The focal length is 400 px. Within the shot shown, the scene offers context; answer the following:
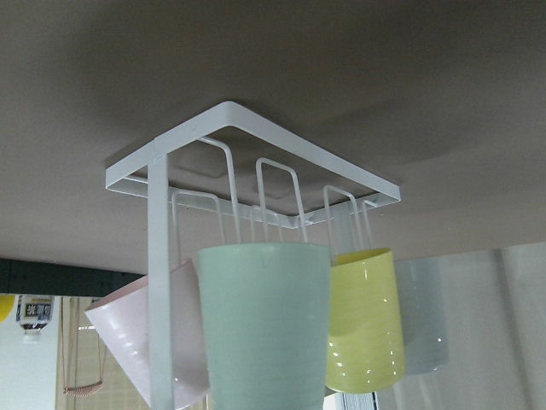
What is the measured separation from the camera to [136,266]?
68.3 centimetres

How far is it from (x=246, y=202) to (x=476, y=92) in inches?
9.01

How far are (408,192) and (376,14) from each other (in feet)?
0.871

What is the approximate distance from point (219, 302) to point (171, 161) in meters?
0.130

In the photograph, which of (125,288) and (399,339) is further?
(125,288)

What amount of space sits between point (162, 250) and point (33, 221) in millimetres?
242

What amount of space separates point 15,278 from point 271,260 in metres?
0.515

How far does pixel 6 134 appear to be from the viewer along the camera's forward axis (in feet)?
0.755

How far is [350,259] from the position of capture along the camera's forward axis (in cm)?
30.5

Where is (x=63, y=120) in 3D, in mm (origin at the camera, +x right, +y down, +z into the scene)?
(-117, -49, 221)

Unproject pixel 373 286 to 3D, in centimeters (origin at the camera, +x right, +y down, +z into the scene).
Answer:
(6.1, 4.9, 24.5)

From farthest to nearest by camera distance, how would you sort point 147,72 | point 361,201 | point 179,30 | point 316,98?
point 361,201, point 316,98, point 147,72, point 179,30

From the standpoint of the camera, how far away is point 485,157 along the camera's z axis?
32.9 cm

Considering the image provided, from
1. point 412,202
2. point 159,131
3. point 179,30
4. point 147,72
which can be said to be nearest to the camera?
point 179,30

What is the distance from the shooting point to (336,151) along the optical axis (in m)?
0.290

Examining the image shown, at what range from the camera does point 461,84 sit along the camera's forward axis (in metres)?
0.218

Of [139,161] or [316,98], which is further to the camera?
[139,161]

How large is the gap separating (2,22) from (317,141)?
18.3cm

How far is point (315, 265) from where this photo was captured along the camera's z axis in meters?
0.198

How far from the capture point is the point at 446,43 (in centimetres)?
18.5

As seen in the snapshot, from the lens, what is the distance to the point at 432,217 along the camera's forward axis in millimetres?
522

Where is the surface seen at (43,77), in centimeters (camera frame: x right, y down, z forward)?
(-10.7, -6.0, 18.4)
